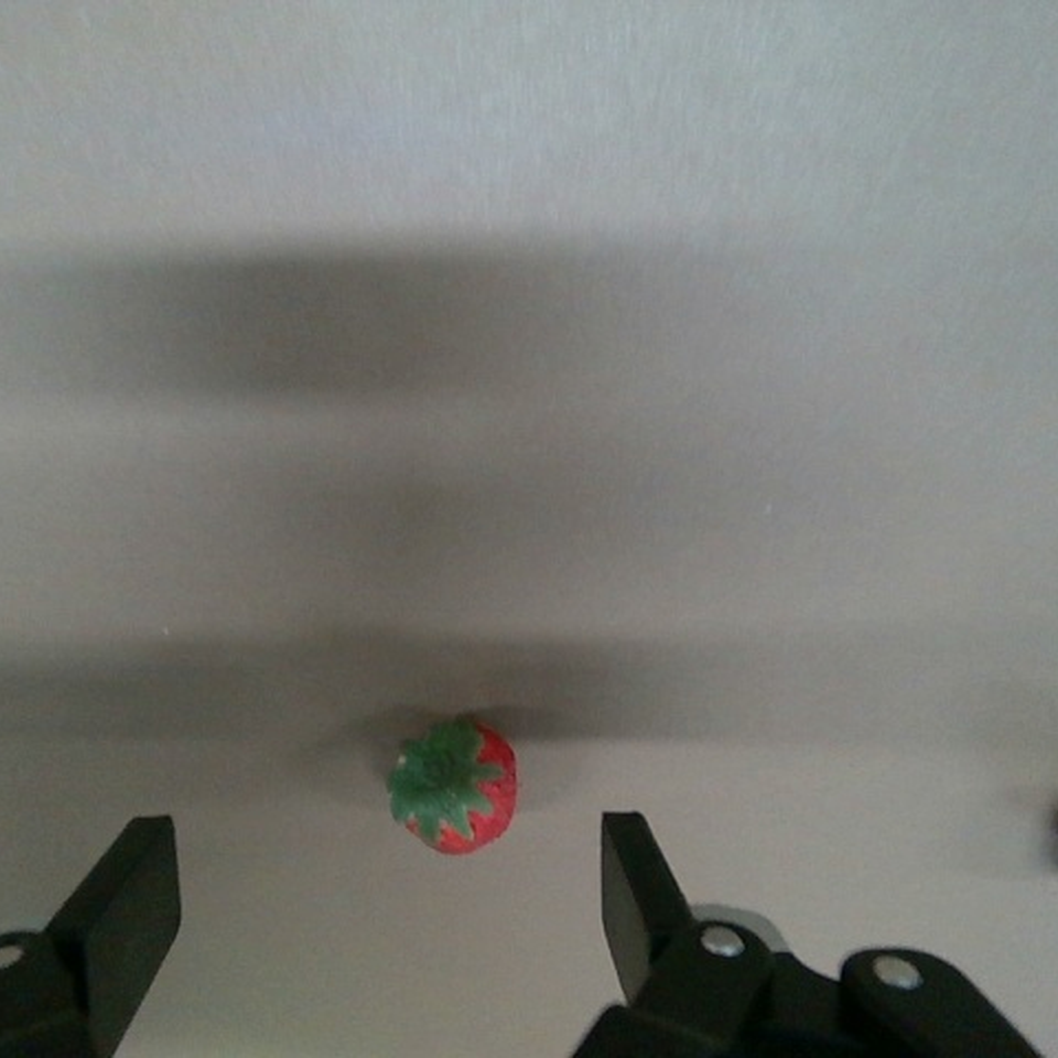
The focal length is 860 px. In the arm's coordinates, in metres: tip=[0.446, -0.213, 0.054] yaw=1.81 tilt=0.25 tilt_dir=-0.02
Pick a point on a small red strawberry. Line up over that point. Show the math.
Small red strawberry: pixel (457, 785)
Going straight down, the gripper lands at: (416, 685)
Gap right in the image ≈ 0.011 m
Gap up in the image ≈ -0.015 m
Image right, in the arm's axes = (cos(yaw), sin(yaw)) = (cos(1.81), sin(1.81)) = (-0.237, 0.972)
Image up, in the arm's axes = (-sin(yaw), cos(yaw)) = (-0.972, -0.237)
Move = gap right * image right + gap up * image up = 0.011 * (-0.237, 0.972) + (-0.015) * (-0.972, -0.237) = (0.012, 0.014) m
Target = tip + move = (0.446, -0.213) + (0.012, 0.014) = (0.458, -0.199) m
Distance to move = sqrt(0.012^2 + 0.014^2) = 0.018 m
Lined up before the move (within 0.02 m)? 0.018 < 0.02, so yes
